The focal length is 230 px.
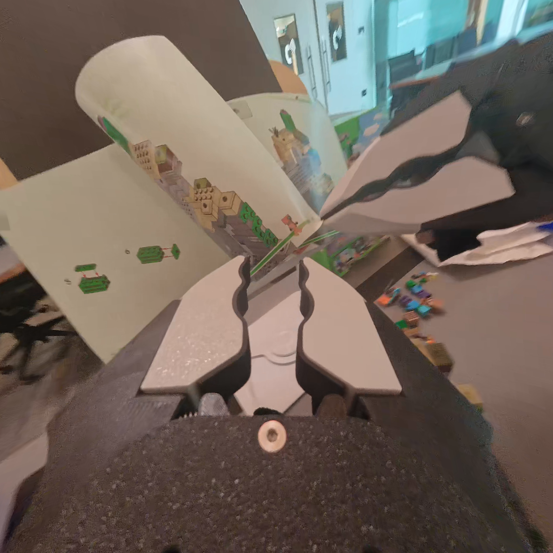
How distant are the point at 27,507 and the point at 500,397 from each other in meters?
0.62

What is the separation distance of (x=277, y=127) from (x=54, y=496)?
301mm

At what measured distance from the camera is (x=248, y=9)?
11.541ft

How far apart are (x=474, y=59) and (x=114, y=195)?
0.28m

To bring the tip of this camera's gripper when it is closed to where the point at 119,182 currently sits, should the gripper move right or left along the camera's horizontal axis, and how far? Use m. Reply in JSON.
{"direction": "left", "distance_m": 0.148}

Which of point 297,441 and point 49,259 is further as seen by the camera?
point 49,259

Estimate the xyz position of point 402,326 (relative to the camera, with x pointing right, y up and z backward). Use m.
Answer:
(0.191, -0.076, -0.351)

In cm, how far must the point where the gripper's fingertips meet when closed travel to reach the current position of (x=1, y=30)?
30.7

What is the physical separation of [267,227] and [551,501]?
0.33 m

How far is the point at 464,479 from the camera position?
0.05 metres

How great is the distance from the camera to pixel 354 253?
1.609 ft

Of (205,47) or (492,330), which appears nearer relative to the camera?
(205,47)

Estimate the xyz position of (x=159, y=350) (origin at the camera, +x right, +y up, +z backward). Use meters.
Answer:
(-0.036, -0.023, -0.072)

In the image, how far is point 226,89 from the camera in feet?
0.84

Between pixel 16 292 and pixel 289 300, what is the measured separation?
1.59 meters

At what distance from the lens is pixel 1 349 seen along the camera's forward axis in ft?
6.62

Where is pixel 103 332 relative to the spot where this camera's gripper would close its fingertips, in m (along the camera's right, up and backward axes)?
(-0.165, -0.063, -0.080)

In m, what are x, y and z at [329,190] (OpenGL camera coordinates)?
(0.065, 0.105, -0.282)

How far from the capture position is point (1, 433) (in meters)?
1.32

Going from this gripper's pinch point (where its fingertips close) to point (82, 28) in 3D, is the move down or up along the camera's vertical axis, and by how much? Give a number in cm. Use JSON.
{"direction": "up", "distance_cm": 21.9}

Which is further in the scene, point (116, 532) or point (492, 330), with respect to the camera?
point (492, 330)

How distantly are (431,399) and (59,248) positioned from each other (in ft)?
0.94

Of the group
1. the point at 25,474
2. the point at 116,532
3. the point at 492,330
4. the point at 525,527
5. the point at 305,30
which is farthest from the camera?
the point at 305,30

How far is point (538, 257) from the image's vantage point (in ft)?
1.28

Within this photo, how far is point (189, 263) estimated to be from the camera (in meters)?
0.24

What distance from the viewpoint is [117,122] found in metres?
0.15

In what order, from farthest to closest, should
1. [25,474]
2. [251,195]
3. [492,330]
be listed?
[25,474] > [492,330] > [251,195]
